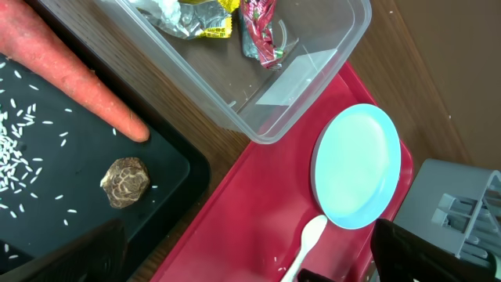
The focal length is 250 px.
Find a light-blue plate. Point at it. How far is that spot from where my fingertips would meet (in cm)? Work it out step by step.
Where the fingertips would meet: pixel (248, 231), depth: about 9.5 cm
Light-blue plate: pixel (355, 160), depth: about 39.3 cm
Forward = object depth - fingertip depth = 39.3 - 9.5 = 29.8 cm
Right of the fingertips: about 16.3 cm
Down from the fingertips: about -0.5 cm
Distance = sqrt(forward^2 + right^2 + down^2) = sqrt(29.8^2 + 16.3^2 + (-0.5)^2) = 34.0 cm
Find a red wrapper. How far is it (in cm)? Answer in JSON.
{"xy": [254, 18], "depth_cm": 28.0}
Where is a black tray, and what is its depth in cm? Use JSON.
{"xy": [77, 161], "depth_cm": 22.4}
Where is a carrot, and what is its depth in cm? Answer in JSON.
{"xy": [32, 45], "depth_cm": 17.8}
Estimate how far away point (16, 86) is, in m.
0.20
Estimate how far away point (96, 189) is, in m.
0.23
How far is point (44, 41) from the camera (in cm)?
18.2
